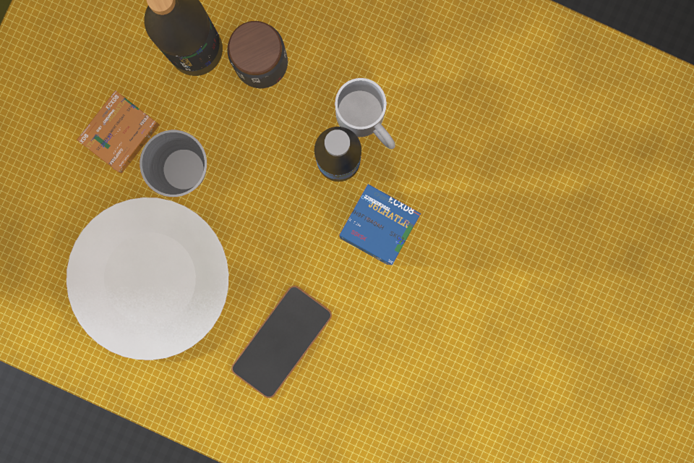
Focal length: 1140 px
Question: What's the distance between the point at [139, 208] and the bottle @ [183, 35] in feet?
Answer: 1.0 feet

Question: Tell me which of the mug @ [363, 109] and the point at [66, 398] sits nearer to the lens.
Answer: The mug @ [363, 109]

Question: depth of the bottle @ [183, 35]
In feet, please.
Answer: 4.5 feet

